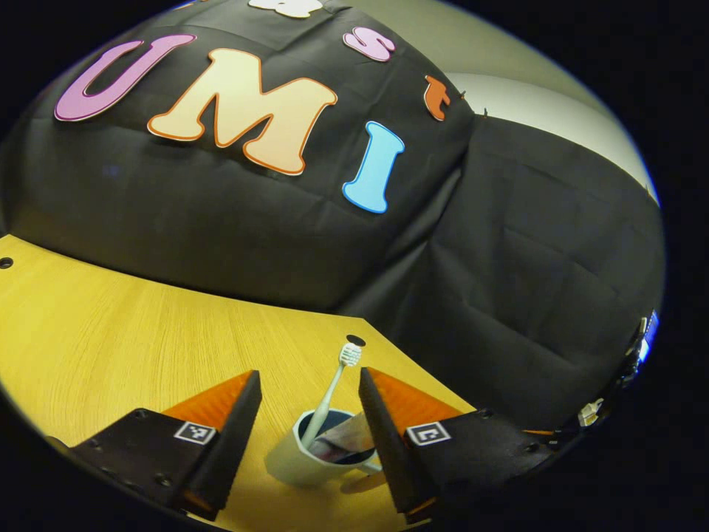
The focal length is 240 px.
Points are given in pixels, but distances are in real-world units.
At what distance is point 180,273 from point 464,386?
915mm

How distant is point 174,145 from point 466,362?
101.2 centimetres

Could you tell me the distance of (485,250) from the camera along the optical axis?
0.71 meters

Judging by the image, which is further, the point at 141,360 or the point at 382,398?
the point at 141,360

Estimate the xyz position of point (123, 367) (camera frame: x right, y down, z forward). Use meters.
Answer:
(-0.260, 0.136, 0.148)

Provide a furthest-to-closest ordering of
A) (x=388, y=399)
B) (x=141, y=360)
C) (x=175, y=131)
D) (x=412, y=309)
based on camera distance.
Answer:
(x=412, y=309)
(x=175, y=131)
(x=141, y=360)
(x=388, y=399)

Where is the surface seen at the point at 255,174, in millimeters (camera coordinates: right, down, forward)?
(-190, -211, 412)

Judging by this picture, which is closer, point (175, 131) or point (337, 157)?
point (175, 131)

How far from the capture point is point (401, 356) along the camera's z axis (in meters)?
0.55

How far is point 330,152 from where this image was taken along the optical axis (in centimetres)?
49.6

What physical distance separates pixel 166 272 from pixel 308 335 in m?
0.34

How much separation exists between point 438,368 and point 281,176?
0.80 metres

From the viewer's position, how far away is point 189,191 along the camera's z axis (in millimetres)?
342

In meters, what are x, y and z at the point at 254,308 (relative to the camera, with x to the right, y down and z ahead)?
(-0.216, 0.106, 0.474)

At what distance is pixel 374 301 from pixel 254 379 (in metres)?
0.63

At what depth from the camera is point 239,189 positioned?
404mm

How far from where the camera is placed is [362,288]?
0.71 meters

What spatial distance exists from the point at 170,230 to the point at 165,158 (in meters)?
0.16

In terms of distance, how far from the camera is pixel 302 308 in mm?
612

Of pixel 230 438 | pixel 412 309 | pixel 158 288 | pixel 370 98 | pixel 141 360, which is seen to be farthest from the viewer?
pixel 412 309

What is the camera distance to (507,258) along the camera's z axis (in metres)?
0.70

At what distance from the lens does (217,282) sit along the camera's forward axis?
0.45m

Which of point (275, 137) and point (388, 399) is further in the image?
point (275, 137)
